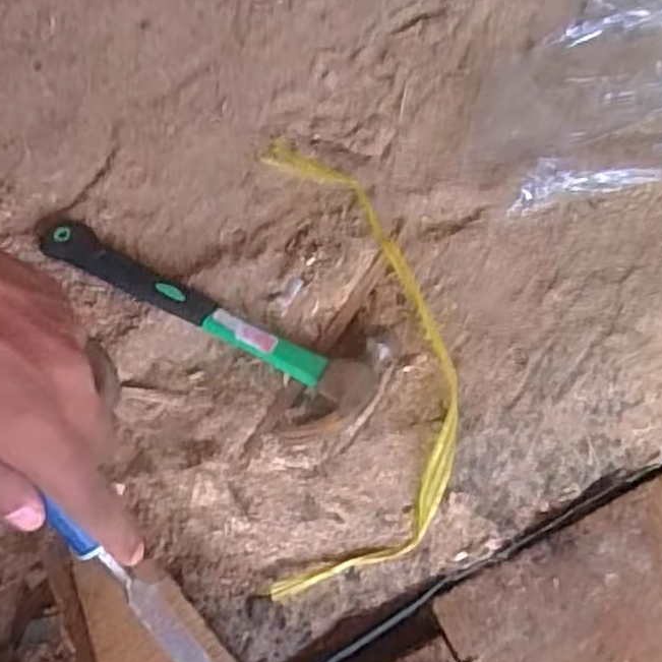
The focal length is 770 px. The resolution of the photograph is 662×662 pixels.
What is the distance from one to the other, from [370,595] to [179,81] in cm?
41.7

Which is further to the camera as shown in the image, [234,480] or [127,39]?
[127,39]

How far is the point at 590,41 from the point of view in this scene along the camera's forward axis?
1.964 feet

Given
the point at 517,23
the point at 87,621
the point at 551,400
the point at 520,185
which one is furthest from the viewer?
the point at 517,23

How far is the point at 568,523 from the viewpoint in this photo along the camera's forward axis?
0.47m

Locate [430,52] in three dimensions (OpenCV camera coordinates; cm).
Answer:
(8.2, -22.8, 62.2)

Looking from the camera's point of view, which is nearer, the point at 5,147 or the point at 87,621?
the point at 87,621

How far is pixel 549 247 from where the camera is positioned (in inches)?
21.24

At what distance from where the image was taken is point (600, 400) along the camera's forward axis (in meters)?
0.49

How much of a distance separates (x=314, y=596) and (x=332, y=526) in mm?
42

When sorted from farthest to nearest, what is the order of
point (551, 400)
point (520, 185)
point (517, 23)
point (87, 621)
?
point (517, 23) → point (520, 185) → point (551, 400) → point (87, 621)

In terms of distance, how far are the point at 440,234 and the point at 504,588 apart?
247 mm

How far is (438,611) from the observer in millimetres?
454

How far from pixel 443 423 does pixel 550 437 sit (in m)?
0.07

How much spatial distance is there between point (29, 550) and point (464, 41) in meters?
0.50

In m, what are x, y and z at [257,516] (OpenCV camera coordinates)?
(-0.045, 0.115, 0.479)

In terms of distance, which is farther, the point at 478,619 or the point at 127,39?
the point at 127,39

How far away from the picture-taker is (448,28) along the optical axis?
62.7cm

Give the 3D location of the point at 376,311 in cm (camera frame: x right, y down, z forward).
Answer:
(3.2, -1.3, 53.4)

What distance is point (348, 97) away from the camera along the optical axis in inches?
23.98

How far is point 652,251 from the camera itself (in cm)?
53.1

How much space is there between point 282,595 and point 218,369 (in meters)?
0.16

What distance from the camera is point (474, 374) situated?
1.647 ft
